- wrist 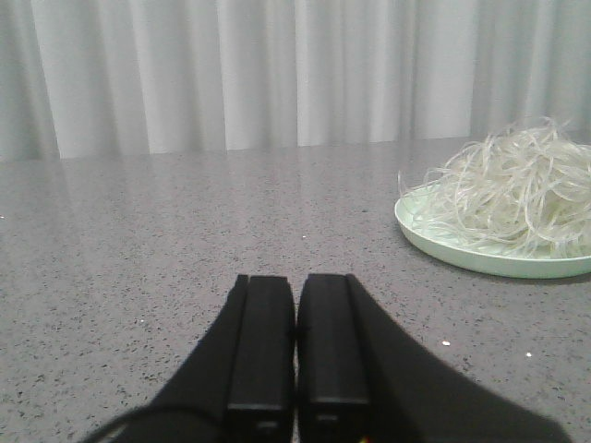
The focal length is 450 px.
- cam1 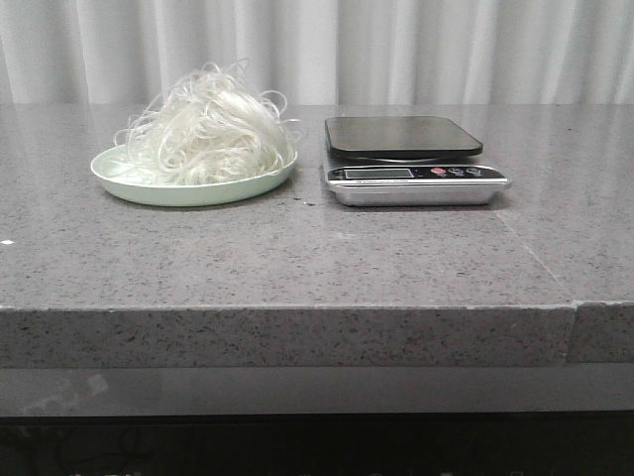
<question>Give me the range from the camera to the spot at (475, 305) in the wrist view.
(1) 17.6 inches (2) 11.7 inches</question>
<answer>(2)</answer>
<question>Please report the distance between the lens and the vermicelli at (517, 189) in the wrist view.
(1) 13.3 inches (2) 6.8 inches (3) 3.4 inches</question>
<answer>(1)</answer>
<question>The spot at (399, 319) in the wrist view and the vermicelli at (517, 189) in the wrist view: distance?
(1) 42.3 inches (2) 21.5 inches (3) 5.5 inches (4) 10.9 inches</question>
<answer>(3)</answer>
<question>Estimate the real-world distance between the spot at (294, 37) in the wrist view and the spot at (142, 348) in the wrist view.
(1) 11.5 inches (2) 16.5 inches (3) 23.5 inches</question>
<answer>(3)</answer>
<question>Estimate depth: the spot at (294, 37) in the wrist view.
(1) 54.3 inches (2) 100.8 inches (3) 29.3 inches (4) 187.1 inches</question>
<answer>(3)</answer>
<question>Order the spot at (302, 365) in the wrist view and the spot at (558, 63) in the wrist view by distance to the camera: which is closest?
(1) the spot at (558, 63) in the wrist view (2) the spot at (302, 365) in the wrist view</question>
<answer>(2)</answer>
